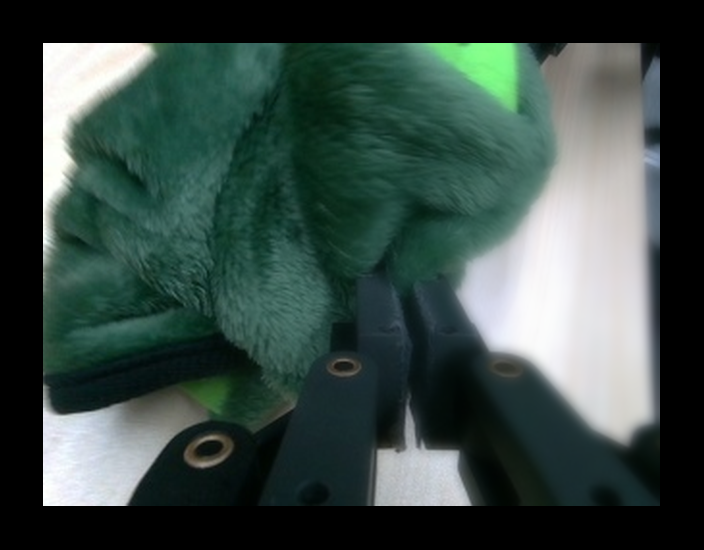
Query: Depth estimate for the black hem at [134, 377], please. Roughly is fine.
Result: ~0.09 metres.
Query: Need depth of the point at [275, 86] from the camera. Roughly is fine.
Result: ~0.10 metres.
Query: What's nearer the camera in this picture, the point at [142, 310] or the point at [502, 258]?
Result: The point at [142, 310].
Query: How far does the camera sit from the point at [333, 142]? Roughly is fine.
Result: ~0.09 metres.
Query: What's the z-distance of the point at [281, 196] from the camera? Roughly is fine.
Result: ~0.10 metres.
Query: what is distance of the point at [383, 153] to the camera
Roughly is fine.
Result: ~0.10 metres.
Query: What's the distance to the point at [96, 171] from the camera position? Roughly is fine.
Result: ~0.09 metres.
